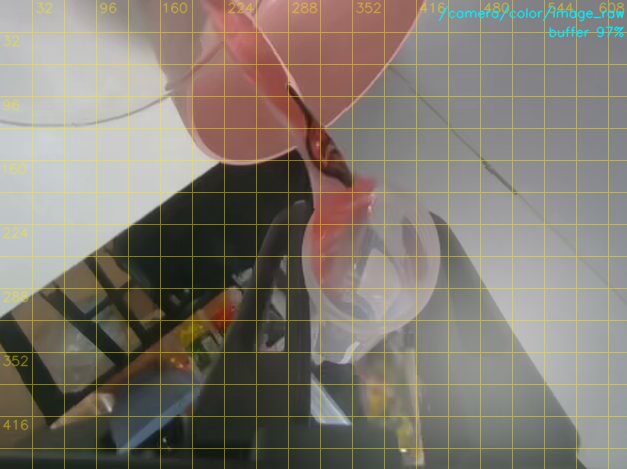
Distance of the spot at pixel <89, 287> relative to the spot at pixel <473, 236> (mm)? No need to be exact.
About 1122 mm.
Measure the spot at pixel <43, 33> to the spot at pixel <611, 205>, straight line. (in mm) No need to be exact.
About 358 mm.
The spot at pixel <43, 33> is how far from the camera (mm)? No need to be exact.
About 184 mm.
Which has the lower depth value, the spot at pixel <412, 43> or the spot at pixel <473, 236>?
The spot at pixel <412, 43>.
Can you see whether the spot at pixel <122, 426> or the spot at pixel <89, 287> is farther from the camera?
The spot at pixel <89, 287>.
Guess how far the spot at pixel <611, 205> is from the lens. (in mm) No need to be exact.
About 302 mm.
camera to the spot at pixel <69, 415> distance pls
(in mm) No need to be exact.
About 712 mm.
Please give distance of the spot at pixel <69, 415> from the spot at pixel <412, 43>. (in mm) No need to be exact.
About 766 mm.
